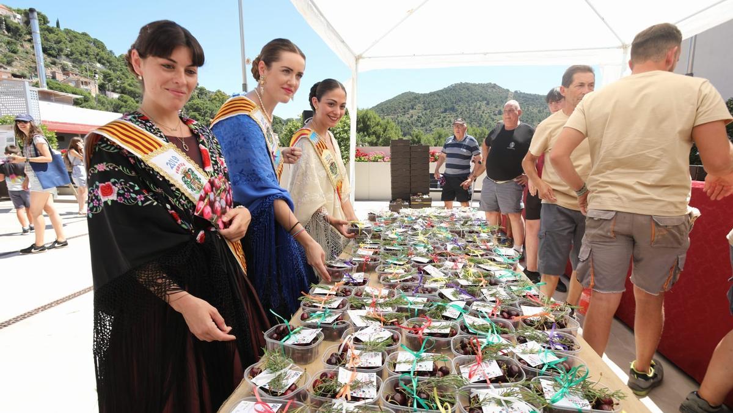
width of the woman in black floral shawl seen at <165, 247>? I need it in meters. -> 0.385 m.
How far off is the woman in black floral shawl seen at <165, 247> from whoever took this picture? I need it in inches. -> 42.0 in.
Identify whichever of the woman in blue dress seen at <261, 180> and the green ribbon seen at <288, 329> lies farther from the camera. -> The woman in blue dress.
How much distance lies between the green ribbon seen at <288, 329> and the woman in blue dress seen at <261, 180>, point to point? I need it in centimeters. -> 55.4 cm.
